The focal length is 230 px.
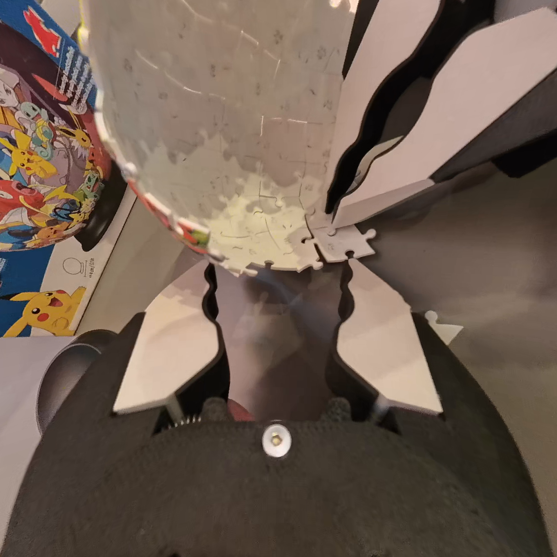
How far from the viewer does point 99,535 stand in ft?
0.124

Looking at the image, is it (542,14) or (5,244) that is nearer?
(542,14)

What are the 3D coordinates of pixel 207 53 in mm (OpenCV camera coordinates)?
(-31, -98, 102)

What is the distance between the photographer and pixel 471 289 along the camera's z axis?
120mm

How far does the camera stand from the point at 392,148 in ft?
0.308

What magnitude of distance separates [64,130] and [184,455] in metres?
0.202

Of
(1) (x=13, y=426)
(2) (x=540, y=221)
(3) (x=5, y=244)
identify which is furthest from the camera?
(1) (x=13, y=426)

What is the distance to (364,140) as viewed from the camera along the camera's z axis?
0.104 m

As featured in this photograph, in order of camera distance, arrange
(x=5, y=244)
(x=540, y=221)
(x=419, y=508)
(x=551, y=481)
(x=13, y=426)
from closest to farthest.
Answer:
1. (x=419, y=508)
2. (x=551, y=481)
3. (x=540, y=221)
4. (x=5, y=244)
5. (x=13, y=426)

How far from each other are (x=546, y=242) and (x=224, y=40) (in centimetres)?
17.9

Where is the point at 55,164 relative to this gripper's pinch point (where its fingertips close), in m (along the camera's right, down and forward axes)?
(-0.143, -0.062, 0.007)

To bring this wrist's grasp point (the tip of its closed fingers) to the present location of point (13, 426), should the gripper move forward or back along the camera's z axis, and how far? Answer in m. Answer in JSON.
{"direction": "forward", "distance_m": 0.045}

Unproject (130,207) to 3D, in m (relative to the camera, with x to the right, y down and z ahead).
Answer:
(-0.127, -0.061, 0.201)

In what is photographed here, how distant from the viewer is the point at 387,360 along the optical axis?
0.070 meters

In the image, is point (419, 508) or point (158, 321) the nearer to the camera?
point (419, 508)

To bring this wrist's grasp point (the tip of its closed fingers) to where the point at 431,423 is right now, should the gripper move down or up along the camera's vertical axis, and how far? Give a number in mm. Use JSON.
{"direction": "down", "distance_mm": 45}

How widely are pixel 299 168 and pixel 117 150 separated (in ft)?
0.355

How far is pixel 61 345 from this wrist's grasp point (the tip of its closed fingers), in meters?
0.196

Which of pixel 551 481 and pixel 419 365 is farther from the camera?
pixel 551 481

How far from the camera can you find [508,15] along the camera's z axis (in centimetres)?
7.3

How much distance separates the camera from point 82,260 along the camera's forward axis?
0.586ft

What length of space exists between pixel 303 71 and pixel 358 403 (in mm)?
155

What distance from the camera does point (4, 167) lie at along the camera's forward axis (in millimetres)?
130

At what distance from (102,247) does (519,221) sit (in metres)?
0.275

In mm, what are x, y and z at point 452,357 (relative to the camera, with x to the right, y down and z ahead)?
(53, 24, 71)

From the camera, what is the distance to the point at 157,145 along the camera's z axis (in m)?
0.096

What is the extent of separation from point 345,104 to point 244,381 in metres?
0.155
